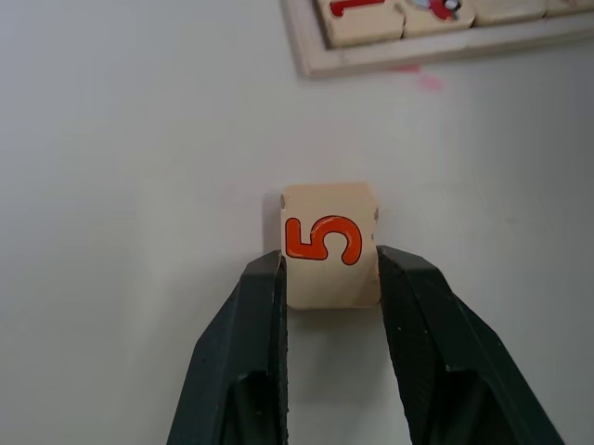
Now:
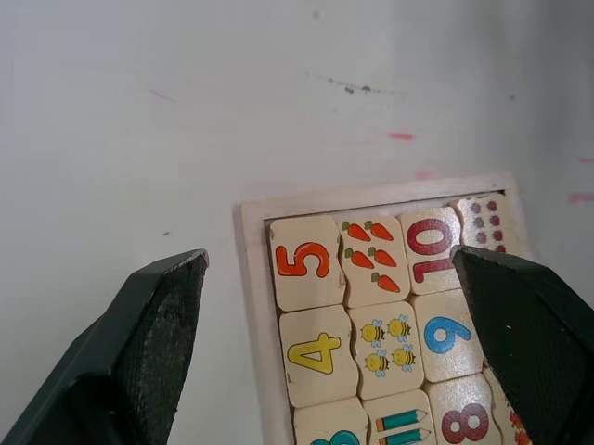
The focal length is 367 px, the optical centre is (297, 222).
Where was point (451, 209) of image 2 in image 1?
out of view
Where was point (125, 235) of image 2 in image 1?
out of view
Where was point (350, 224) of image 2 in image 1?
out of view
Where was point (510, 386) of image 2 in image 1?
on the gripper
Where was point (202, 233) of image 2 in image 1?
out of view
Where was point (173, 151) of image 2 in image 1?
out of view
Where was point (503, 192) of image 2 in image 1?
out of view
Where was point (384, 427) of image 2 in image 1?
out of view
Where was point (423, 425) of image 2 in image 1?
out of view
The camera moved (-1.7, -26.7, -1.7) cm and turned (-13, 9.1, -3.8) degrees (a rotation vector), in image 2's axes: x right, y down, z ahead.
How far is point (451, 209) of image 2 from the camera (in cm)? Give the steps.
In image 1: out of view, so can't triangulate
Depth by eye ≈ 15.9 cm
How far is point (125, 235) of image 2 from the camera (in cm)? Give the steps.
In image 1: out of view, so can't triangulate
Depth by eye ≈ 14.1 cm
